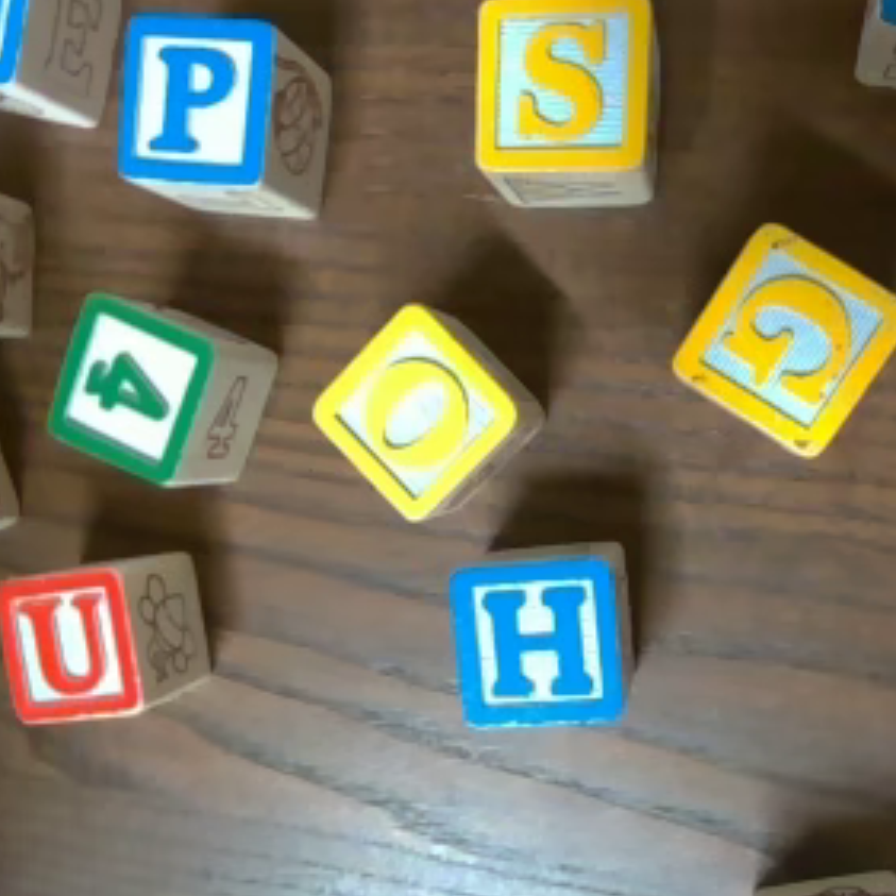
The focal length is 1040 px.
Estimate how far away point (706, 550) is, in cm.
21.3
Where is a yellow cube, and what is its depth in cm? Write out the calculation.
Pixel: (801, 326)
Edges: (744, 416), (840, 266)
Apparent size = √((840 - 744)² + (416 - 266)²) = 178 px
Actual size ≈ 2.9 cm
Distance from the camera = focal length · actual size / apparent size = 1040 · 2.9 / 178 = 16.9 cm
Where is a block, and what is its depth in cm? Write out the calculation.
Pixel: (565, 43)
Edges: (479, 100), (658, 100)
Apparent size = 658 - 479 = 179 px
Actual size ≈ 3.1 cm
Distance from the camera = focal length · actual size / apparent size = 1040 · 3.1 / 179 = 18.0 cm
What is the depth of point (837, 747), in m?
0.212
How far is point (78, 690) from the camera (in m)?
0.212
